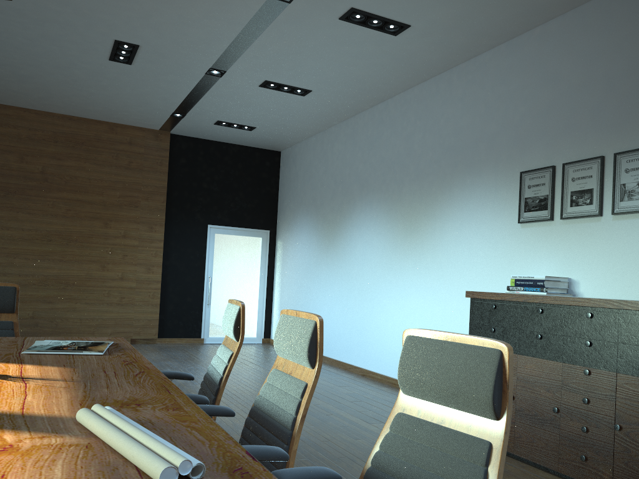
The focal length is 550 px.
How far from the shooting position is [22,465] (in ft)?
4.11

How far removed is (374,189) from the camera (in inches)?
297

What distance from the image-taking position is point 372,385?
6.83m

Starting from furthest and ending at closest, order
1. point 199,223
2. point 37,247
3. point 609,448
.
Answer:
point 199,223 > point 37,247 > point 609,448

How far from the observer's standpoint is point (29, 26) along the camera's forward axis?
5706 mm

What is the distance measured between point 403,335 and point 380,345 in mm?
5513

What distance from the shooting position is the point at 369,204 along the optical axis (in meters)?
7.62

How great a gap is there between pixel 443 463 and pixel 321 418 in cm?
368

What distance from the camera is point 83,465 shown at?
127 cm

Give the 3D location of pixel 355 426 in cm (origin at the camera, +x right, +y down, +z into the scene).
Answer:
(31, 141, 482)

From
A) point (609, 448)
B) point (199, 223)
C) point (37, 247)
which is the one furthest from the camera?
point (199, 223)

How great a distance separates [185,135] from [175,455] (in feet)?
30.5

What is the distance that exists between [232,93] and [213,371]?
5376 mm

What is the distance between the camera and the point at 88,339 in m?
3.53

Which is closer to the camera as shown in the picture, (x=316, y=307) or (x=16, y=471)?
(x=16, y=471)

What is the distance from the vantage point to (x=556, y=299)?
3836mm

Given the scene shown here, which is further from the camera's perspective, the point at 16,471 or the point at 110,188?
the point at 110,188

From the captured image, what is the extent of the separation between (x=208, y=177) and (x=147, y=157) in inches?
44.3

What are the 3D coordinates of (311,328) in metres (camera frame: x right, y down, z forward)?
(-0.03, 0.24, 2.11)

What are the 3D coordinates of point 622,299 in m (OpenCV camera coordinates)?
(2.31, 0.26, 4.21)

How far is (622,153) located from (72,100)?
729 cm

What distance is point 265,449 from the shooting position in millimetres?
1850

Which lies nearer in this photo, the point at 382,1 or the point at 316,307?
the point at 382,1
